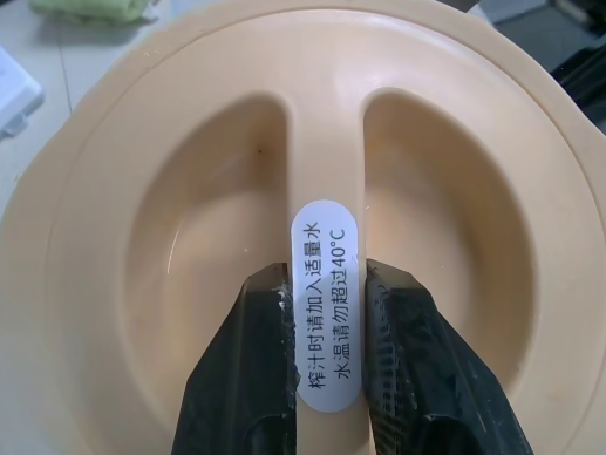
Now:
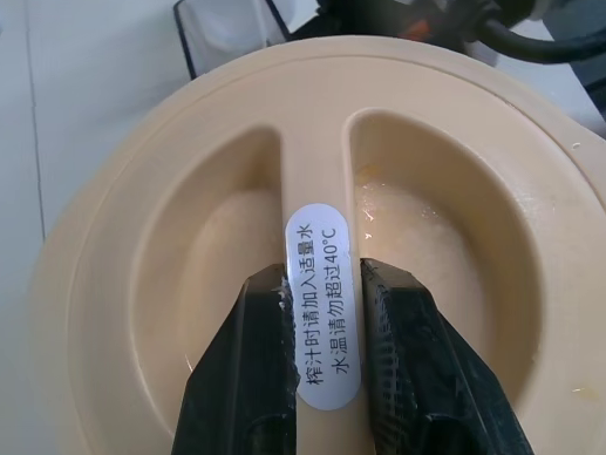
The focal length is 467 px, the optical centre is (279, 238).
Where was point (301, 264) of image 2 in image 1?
moved
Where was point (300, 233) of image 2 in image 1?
moved
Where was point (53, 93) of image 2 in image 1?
hidden
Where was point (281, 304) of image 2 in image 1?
on the gripper
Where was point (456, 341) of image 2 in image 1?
on the gripper
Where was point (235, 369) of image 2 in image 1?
on the gripper
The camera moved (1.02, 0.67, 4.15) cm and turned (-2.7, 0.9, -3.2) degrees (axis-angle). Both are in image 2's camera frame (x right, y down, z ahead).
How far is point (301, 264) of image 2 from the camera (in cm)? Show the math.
Match in image 1: it moved, so can't triangulate
Depth by eye ≈ 9.1 cm
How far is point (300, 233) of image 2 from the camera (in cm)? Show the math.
Match in image 1: it moved, so can't triangulate
Depth by eye ≈ 9.4 cm
